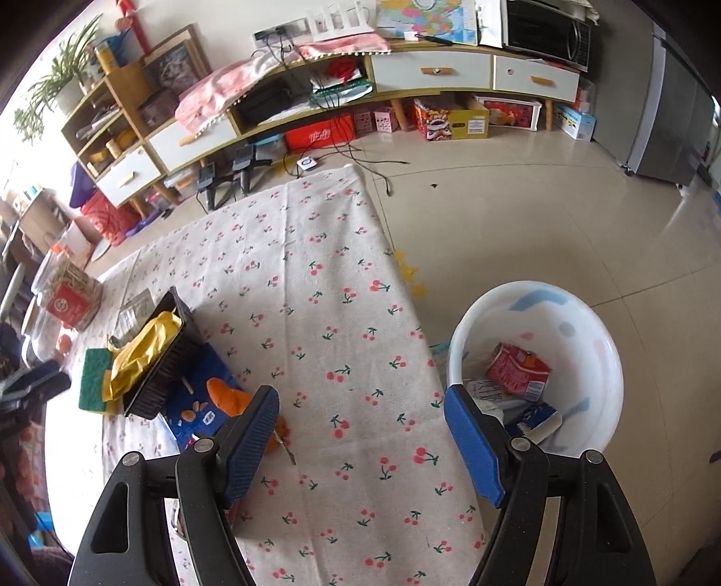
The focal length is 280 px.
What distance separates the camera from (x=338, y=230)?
296 millimetres

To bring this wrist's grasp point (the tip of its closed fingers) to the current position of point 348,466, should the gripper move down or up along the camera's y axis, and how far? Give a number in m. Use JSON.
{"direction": "down", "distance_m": 0.072}

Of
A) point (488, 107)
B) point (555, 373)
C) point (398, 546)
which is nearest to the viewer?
point (398, 546)

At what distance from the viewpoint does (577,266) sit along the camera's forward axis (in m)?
0.57

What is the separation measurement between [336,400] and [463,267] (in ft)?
1.70

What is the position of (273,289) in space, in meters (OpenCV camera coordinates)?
(-0.089, -0.029, 0.268)

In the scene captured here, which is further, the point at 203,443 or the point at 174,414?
the point at 174,414

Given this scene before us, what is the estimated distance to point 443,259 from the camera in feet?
2.10

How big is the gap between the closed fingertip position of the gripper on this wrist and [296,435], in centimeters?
10.2

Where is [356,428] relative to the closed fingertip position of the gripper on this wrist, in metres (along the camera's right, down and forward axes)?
(-0.005, 0.046, 0.067)

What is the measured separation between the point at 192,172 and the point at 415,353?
1.26 meters

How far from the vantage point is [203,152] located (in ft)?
2.78

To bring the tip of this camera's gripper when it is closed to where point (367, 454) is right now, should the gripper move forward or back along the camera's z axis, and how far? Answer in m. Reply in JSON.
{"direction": "forward", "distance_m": 0.057}

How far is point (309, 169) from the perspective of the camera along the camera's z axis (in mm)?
922

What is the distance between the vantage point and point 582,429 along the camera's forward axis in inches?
8.00

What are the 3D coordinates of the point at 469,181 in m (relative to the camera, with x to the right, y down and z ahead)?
(0.342, -0.434, 0.766)

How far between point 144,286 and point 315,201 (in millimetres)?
289

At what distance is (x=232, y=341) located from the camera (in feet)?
0.82

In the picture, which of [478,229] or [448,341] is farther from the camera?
[478,229]

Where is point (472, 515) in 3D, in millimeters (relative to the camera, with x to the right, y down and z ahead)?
(80, 142, 152)

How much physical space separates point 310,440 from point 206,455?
0.466 feet

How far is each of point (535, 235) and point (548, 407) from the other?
1.803 ft

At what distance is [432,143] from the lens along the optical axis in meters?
0.91

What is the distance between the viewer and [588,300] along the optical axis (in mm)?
520

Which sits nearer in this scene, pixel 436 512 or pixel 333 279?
pixel 436 512

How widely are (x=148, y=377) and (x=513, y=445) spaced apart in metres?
0.25

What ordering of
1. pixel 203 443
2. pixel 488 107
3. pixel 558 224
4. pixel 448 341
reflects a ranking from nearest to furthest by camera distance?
pixel 203 443
pixel 448 341
pixel 558 224
pixel 488 107
